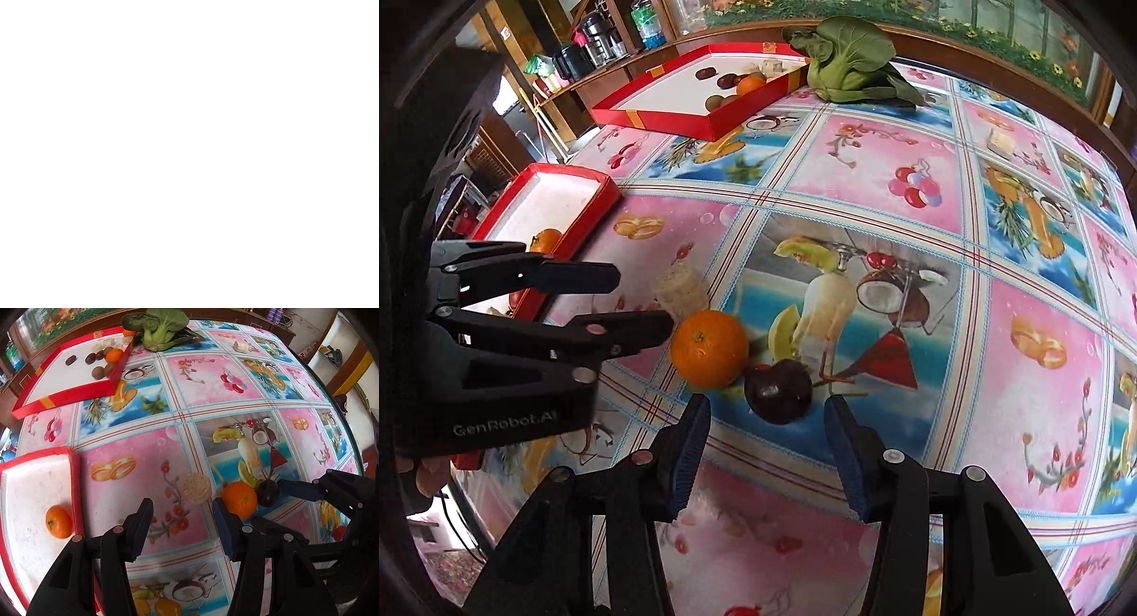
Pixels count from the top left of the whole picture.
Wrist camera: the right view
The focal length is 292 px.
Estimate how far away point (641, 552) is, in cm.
4.4
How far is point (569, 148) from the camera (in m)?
1.353
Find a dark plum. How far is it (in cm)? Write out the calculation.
Pixel: (778, 390)
Opposite edges: (746, 400), (812, 385)
Apparent size = √((812 − 746)² + (400 − 385)²) = 68 px
Physical size ≈ 2.9 cm
Depth = focal length × physical size / apparent size = 292 × 2.9 / 68 = 12.5 cm
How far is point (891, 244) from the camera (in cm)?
15.6
